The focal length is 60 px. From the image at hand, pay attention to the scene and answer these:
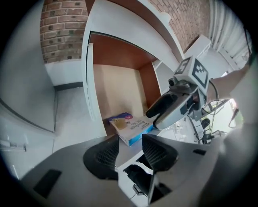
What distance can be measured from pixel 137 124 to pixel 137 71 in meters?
0.314

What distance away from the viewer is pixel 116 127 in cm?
15.9

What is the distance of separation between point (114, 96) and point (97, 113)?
0.457 ft

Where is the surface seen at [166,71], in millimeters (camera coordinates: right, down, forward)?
(288, -266, 417)

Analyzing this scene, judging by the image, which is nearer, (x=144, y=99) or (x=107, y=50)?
(x=107, y=50)

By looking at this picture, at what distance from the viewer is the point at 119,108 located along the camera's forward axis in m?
0.249

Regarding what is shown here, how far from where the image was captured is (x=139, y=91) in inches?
13.09

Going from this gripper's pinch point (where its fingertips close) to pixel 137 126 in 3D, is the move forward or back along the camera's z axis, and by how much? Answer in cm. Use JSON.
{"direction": "forward", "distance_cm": 4.8}

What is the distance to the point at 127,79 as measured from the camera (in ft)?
0.956

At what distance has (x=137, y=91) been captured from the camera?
1.049 ft

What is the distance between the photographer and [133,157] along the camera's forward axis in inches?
3.44

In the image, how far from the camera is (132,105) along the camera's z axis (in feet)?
0.953

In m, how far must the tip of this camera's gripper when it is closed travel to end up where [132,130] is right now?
0.035

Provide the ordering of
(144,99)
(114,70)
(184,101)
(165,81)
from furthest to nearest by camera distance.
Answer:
(165,81) > (144,99) > (114,70) > (184,101)

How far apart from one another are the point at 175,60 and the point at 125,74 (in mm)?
332

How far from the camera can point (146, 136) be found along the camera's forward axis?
9.7cm

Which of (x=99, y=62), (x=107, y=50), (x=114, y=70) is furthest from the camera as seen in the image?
(x=114, y=70)

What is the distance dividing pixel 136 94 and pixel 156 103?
0.152 m

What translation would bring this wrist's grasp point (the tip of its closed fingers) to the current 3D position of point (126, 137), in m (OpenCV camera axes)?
(-0.017, 0.020, 0.012)

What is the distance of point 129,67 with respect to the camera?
301 millimetres

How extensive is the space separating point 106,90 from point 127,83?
117 millimetres

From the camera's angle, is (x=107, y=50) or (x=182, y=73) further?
(x=107, y=50)

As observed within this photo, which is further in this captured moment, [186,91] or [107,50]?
[107,50]

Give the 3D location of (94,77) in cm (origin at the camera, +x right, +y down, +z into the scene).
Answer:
(-13.5, -9.8, 19.9)

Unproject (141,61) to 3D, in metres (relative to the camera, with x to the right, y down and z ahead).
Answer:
(0.056, -0.209, 0.261)

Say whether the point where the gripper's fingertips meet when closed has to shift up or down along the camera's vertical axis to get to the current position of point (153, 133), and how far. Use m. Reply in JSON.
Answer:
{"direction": "down", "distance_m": 0.023}

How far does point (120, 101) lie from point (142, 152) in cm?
20.0
